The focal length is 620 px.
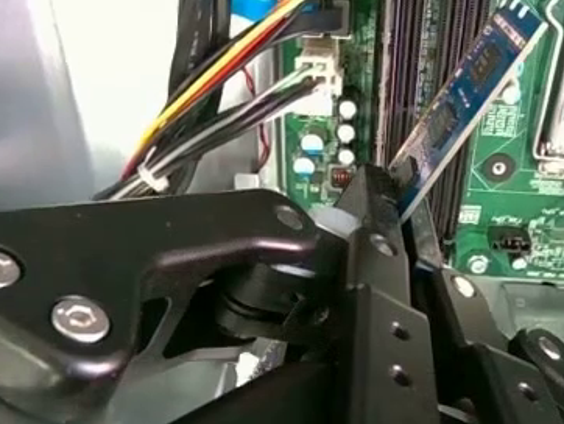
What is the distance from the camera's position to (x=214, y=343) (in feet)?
0.361

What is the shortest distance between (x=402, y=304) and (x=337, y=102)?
0.124m

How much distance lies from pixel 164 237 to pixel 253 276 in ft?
0.065

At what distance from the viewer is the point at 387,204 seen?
5.72 inches

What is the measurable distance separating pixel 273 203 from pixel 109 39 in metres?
0.155

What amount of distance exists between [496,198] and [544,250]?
0.032 m

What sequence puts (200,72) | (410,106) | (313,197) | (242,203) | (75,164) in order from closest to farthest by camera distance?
(242,203) → (200,72) → (410,106) → (313,197) → (75,164)

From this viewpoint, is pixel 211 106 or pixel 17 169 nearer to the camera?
pixel 211 106

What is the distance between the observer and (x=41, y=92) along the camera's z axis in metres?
0.261

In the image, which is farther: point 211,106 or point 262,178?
point 262,178

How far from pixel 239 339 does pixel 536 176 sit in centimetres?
15.7

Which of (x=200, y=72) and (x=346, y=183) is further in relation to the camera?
(x=346, y=183)

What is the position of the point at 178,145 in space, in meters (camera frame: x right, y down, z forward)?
(-0.029, -0.019, 0.181)

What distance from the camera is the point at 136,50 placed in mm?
245

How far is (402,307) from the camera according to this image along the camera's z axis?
10.2cm

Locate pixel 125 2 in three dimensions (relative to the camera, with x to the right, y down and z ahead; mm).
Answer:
(-57, -76, 237)

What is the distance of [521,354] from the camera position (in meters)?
0.112

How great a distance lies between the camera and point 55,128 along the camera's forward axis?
10.57 inches

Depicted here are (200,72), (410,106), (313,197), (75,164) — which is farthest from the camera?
(75,164)

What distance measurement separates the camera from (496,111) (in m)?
0.216

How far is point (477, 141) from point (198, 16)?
0.374ft

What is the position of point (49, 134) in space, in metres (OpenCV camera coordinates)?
(-0.097, -0.032, 0.271)

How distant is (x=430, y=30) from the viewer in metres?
0.204
